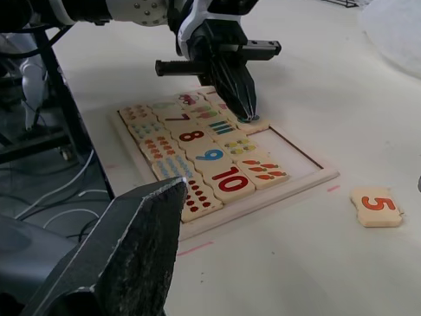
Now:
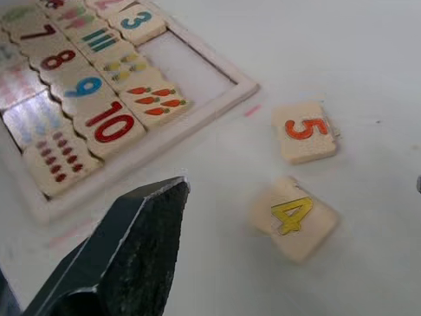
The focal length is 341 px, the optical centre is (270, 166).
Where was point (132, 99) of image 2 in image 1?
[246, 167]
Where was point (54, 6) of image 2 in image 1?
[188, 103]
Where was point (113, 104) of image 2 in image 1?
[232, 168]
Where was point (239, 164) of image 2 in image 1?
[325, 221]
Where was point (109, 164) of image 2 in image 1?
[228, 207]
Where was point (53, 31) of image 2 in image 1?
[188, 118]
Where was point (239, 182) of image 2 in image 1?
[325, 233]
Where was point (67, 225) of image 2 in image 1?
[194, 242]
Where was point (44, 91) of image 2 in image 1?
[182, 154]
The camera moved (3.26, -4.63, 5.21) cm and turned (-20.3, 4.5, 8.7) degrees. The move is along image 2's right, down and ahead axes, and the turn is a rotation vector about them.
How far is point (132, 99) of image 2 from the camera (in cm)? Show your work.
Match in image 1: (246, 167)
Lens distortion: small
Without the rotation = (246, 167) rotated by (20.3, -4.5, -8.7) degrees = (207, 47)
Shift in x = 207 - 132 = 75 px
Pixels from centre = 207 - 270 = -63 px
Depth = (focal length * move right - pixels from centre * move ahead) / shift = (341 * 3.26 - (-63) * 5.21) / 75 = (1111.66 - (-328.23)) / 75 = 1439.89 / 75 = 19.2 cm
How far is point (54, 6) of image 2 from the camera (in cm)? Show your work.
Match in image 1: (188, 103)
Lens distortion: too large to triangulate
Depth by eye: about 24.7 cm
